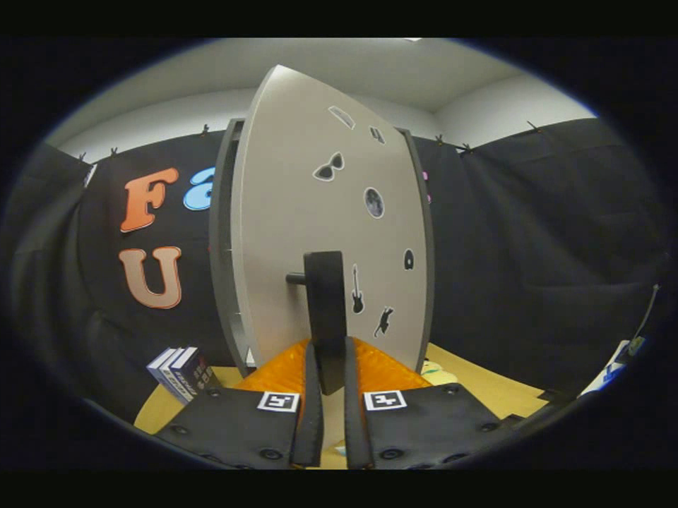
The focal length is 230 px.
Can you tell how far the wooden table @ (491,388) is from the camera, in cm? 53.4 cm
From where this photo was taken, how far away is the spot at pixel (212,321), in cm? 72.9 cm
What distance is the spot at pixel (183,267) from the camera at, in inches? 28.1 in
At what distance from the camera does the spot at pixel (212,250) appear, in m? 0.330 m
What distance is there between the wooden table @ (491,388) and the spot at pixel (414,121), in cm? 313.8 cm
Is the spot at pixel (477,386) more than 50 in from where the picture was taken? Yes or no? no
